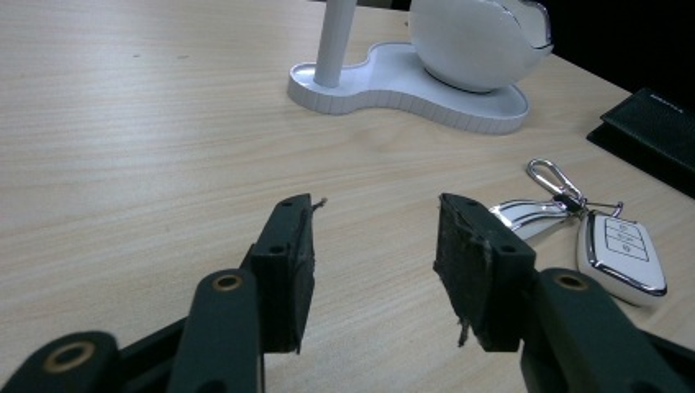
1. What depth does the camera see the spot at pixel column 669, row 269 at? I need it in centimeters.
Maybe 22.4 cm.
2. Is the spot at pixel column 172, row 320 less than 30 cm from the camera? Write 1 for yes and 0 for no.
1
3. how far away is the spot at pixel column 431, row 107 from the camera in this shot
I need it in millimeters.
296 mm or so.
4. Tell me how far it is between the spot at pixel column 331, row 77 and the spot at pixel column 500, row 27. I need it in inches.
About 5.4 in.
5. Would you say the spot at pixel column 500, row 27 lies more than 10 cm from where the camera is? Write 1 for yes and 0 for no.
1
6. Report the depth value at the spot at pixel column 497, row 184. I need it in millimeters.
Around 250 mm.
